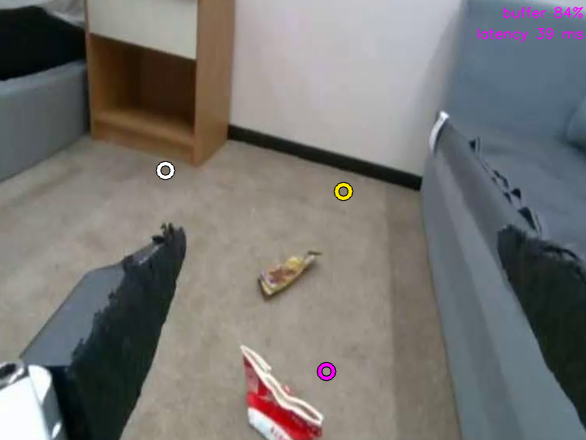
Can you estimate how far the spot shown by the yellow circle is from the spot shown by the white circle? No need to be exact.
About 63 centimetres, straight-line.
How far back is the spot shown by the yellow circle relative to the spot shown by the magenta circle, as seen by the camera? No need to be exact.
70 centimetres.
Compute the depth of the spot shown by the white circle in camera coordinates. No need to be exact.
Somewhere near 132 centimetres.
